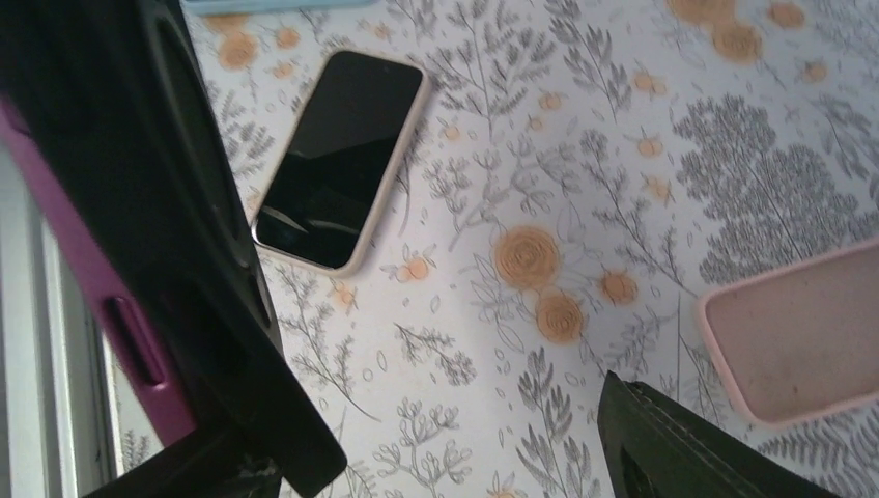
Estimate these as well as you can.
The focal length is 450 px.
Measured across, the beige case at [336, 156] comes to seven centimetres.
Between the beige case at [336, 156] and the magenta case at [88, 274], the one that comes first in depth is the magenta case.
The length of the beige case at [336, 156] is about fifteen centimetres.
